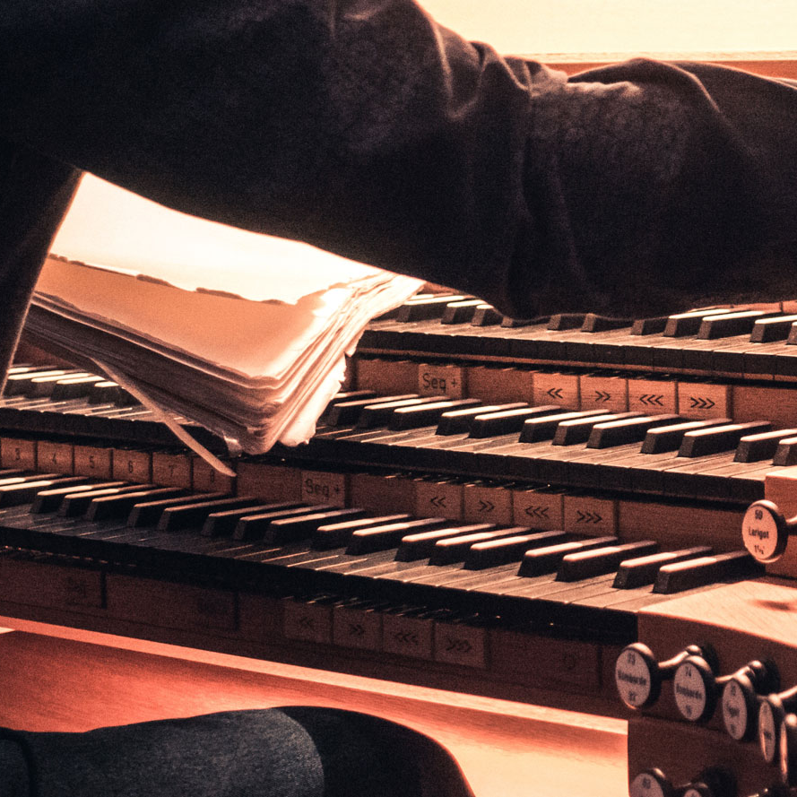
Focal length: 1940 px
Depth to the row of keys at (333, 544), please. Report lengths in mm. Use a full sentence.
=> The camera sees the row of keys at (333, 544) at a depth of 1362 mm.
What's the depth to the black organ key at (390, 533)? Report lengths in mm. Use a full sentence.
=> The black organ key at (390, 533) sits 1344 mm from the camera.
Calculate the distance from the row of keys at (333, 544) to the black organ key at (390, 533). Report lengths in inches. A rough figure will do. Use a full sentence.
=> As the crow flies, the row of keys at (333, 544) to the black organ key at (390, 533) is 2 in.
